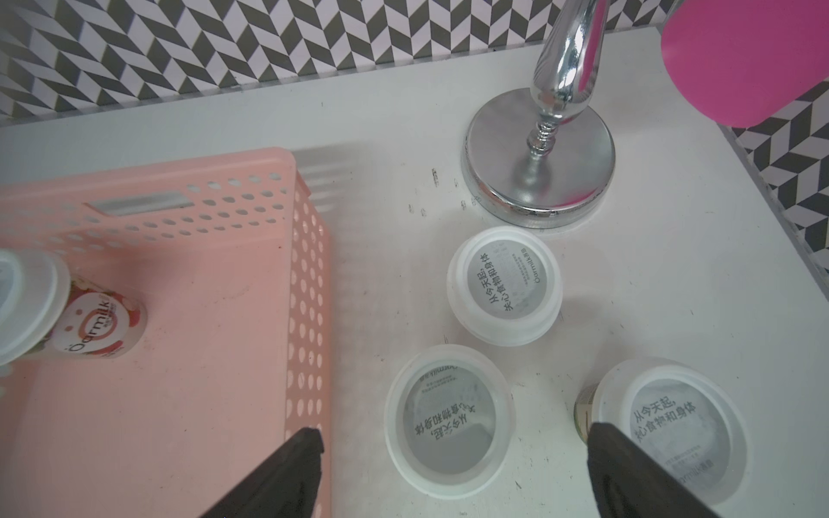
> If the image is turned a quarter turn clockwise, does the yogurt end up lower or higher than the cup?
higher
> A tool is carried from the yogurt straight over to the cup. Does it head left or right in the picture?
right
